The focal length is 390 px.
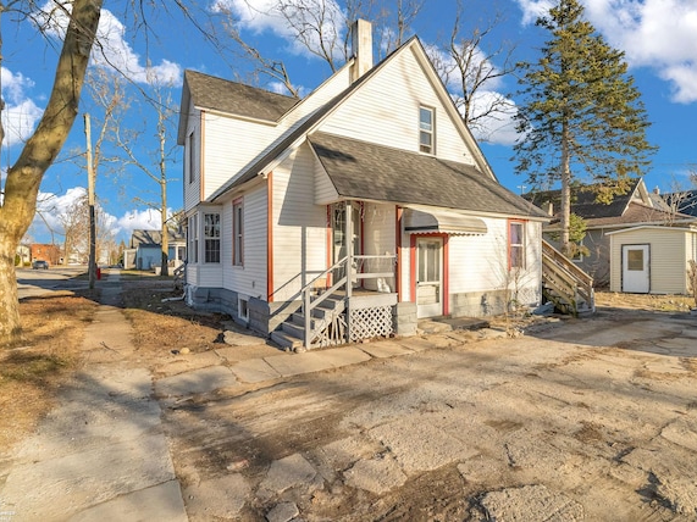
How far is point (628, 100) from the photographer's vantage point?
63.6ft

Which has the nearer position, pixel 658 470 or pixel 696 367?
pixel 658 470

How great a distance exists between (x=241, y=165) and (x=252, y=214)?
12.5 ft

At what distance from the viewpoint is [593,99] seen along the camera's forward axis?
19.1m

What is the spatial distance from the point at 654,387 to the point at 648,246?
1707cm

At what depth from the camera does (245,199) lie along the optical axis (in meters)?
10.9

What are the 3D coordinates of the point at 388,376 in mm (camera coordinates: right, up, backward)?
(681, -1939, -6469)

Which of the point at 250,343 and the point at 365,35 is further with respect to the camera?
the point at 365,35

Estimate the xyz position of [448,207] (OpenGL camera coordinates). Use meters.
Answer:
(2.69, 1.43, -10.27)

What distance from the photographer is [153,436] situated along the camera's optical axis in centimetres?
440

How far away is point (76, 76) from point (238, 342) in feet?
20.8

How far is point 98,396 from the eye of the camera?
5.63 metres

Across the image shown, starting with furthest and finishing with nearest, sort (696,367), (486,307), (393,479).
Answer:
(486,307), (696,367), (393,479)

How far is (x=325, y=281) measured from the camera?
10.3m

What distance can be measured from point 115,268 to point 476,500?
2601 inches

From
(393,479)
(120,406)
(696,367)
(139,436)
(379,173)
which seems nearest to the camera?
(393,479)

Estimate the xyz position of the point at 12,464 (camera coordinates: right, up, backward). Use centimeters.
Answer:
(-322, -195, -379)

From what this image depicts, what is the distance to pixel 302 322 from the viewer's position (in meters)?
8.78

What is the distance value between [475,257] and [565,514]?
9449mm

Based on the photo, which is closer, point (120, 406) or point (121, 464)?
point (121, 464)

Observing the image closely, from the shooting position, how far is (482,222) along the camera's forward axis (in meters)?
10.2

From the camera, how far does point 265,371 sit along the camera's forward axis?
673 centimetres

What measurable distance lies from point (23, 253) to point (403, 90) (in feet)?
298
